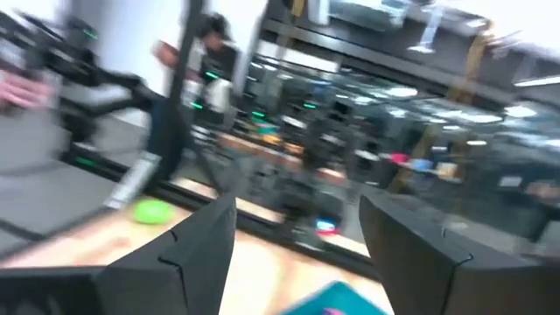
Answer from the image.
Input: Is the spot at pixel 267,241 or is the spot at pixel 442,301 the farther one from the camera?
Output: The spot at pixel 267,241.
Input: depth from camera for the spot at pixel 499,69
Round it.
Output: 3.3 metres.
Input: Distance of the spot at pixel 470,164 from the lens? Round it.
Output: 3.4 metres.
Input: Give me the depth of the spot at pixel 274,280. Round it.
Output: 0.5 metres.
Input: What's the distance from my viewpoint to the spot at pixel 109,28? Round it.
Output: 3.6 metres.
Input: How far from the camera would you say the spot at pixel 508,122 is? Round it.
Output: 3.3 metres.
